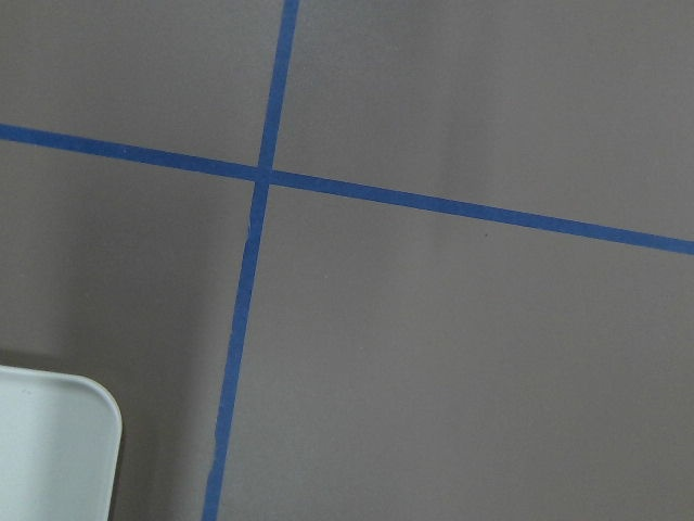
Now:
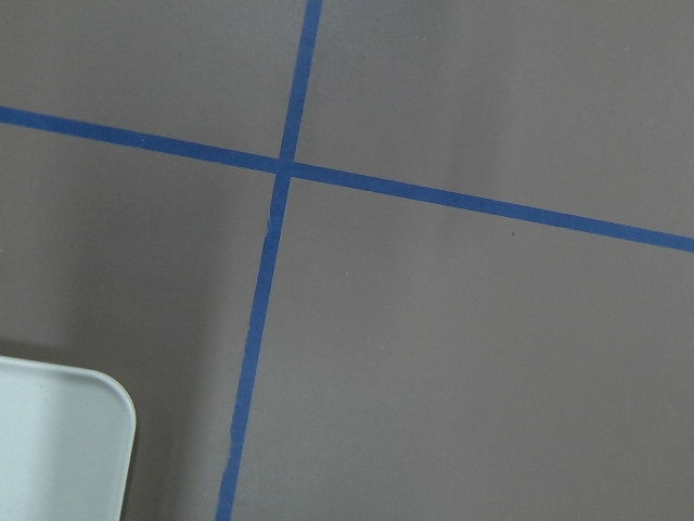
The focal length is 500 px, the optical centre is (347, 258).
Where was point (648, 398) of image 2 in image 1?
[623, 392]
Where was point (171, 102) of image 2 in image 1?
[152, 114]
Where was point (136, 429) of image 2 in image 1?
[122, 433]
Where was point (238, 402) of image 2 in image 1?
[222, 404]
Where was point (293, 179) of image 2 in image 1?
[272, 186]
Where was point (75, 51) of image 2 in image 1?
[58, 67]
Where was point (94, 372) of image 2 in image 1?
[81, 378]
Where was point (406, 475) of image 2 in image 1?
[388, 473]
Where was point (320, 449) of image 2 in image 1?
[303, 449]
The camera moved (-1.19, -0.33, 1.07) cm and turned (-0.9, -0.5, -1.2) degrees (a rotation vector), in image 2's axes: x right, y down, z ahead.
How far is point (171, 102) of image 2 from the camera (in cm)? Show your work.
Match in image 1: (152, 114)
Lens distortion: small
Corrected for the turn = (152, 114) rotated by (0.9, 0.5, 1.2) degrees = (159, 102)
Shift in x = 159 - 171 = -12 px
Pixels from centre = 159 - 347 = -188 px
Depth = (focal length * move right - pixels from centre * move ahead) / shift = (500 * (-1.19) - (-188) * 1.07) / (-12) = (-595 - (-201.16)) / (-12) = -393.84 / (-12) = 32.8 cm
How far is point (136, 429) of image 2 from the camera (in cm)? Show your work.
Match in image 1: (122, 433)
Lens distortion: small
Corrected for the turn = (122, 433) rotated by (0.9, 0.5, 1.2) degrees = (125, 419)
Shift in x = 125 - 136 = -11 px
Pixels from centre = 125 - 347 = -222 px
Depth = (focal length * move right - pixels from centre * move ahead) / shift = (500 * (-1.19) - (-222) * 1.07) / (-11) = (-595 - (-237.54)) / (-11) = -357.46 / (-11) = 32.5 cm
